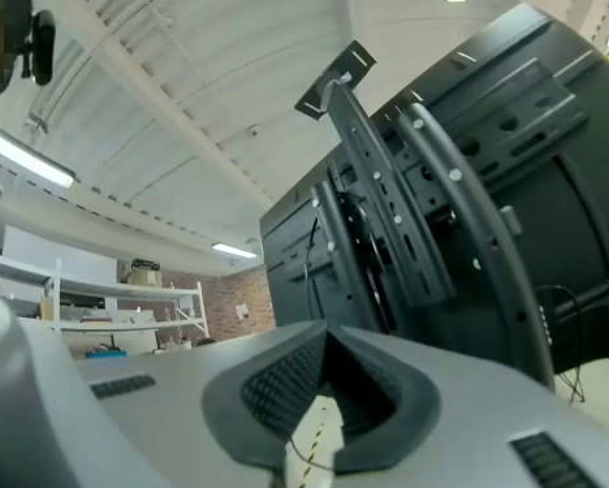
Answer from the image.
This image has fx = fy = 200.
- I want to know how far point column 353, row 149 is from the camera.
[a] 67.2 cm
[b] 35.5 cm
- b
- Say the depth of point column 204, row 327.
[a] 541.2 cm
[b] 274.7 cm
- b
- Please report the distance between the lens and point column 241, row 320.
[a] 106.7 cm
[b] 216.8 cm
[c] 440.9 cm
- c
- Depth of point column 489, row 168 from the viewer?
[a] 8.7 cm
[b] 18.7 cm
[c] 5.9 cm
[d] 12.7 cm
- b
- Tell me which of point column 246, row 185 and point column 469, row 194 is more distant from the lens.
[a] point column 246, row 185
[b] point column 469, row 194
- a
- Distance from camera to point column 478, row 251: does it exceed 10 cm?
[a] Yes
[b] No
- a
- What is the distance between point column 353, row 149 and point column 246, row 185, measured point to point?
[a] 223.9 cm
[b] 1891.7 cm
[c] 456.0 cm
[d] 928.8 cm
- a
